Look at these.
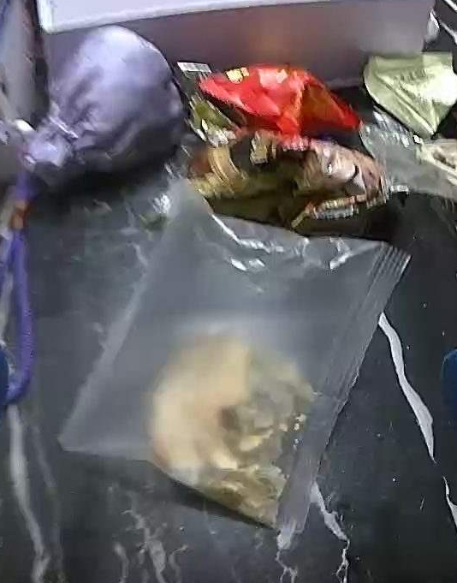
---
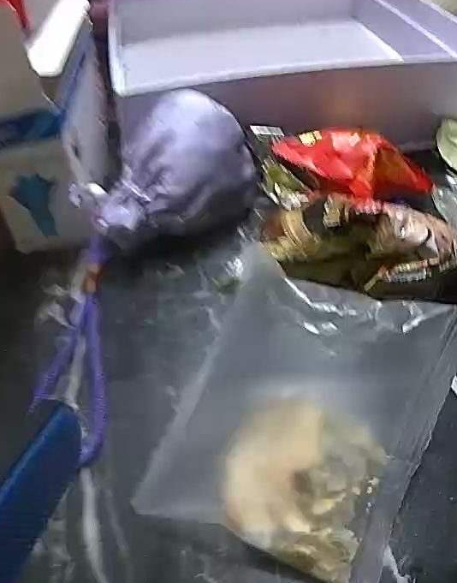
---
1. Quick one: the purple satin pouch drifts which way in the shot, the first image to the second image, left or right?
right
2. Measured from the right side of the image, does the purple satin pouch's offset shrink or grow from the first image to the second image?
shrink
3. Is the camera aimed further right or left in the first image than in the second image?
right
